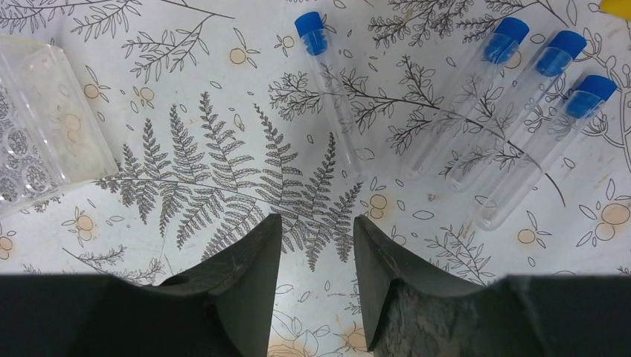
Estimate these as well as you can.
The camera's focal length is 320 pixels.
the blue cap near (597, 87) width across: 12 millimeters.
